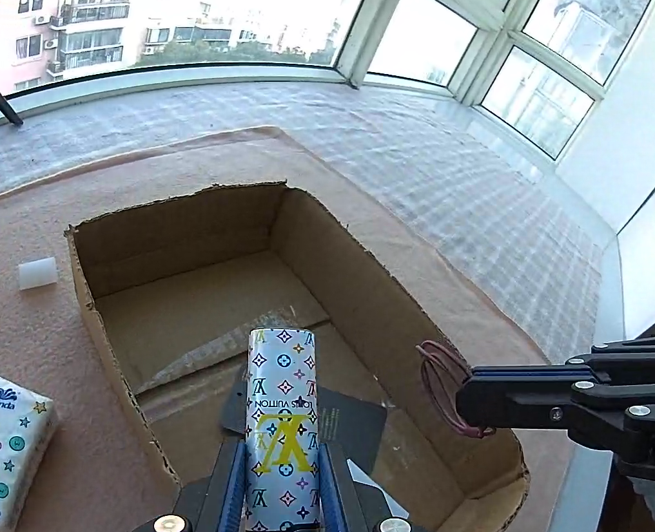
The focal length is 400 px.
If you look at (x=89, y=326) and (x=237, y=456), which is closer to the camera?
(x=237, y=456)

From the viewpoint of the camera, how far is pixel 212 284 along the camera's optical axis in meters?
0.28

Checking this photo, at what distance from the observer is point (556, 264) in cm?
60.2

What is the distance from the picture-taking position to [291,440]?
0.11m

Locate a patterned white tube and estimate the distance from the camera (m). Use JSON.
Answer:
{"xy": [282, 421], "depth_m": 0.115}

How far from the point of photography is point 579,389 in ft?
0.33

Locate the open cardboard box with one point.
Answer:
(124,351)

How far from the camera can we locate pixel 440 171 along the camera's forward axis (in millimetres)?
658

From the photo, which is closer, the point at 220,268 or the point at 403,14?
the point at 220,268

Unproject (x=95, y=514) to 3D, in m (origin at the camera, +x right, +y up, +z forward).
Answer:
(-0.115, -0.120, 0.143)

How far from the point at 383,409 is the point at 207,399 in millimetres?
115

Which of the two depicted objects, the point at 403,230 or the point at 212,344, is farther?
the point at 403,230

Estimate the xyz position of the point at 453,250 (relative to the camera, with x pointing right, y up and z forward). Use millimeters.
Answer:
(152, 22, 465)

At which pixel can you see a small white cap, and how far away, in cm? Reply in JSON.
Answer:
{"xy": [39, 275], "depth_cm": 22.3}

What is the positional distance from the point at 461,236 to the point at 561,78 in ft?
3.96

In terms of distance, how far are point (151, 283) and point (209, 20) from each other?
540 millimetres

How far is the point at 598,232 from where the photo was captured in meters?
0.99

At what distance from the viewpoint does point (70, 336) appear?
21.0cm

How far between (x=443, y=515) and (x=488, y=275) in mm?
315

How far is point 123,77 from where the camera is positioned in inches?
19.71
